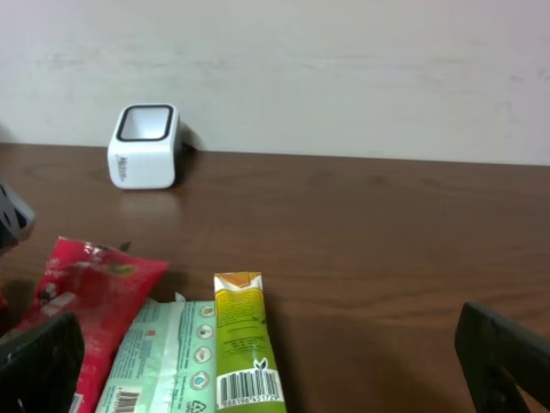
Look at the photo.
Q1. Which is closer: the spot at <307, 339>, the spot at <186, 39>? Reply in plain English.
A1. the spot at <307, 339>

Q2. Is the spot at <335, 367> less than 60 cm out from the lens? Return a boolean.
A2. true

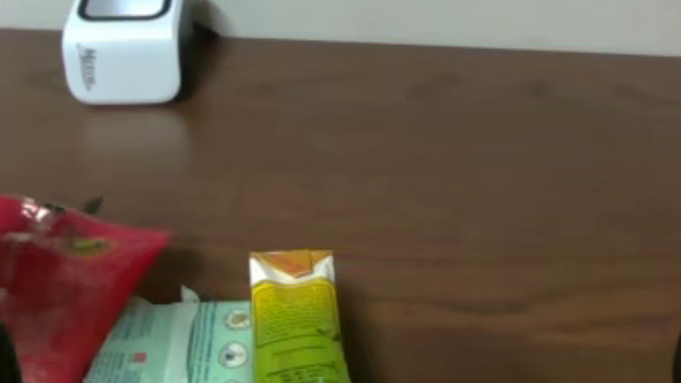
Q3. Which is closer: the spot at <146, 359>, the spot at <675, 73>? Reply in plain English.
A3. the spot at <146, 359>

Q4. Is the spot at <309, 238> less than 20 cm out from the lens? Return a boolean.
A4. false

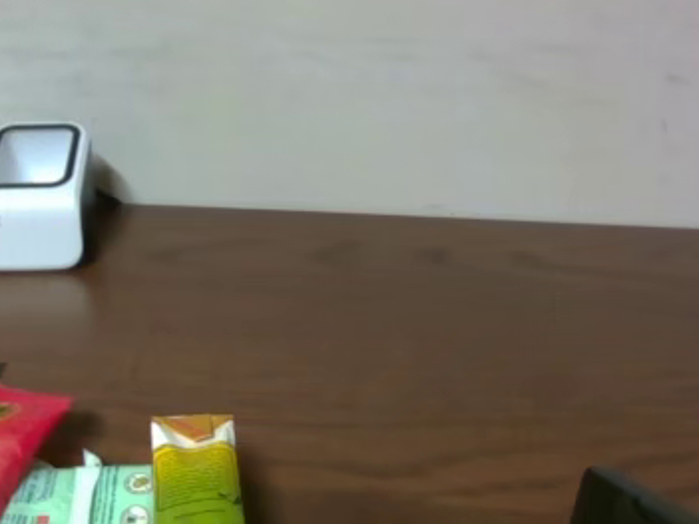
Q5. Which is closer: the spot at <293, 491>, the spot at <184, 98>? Reply in plain English.
A5. the spot at <293, 491>

Q6. Is the spot at <78, 429> less than 20 cm out from the lens? Return a boolean.
A6. false

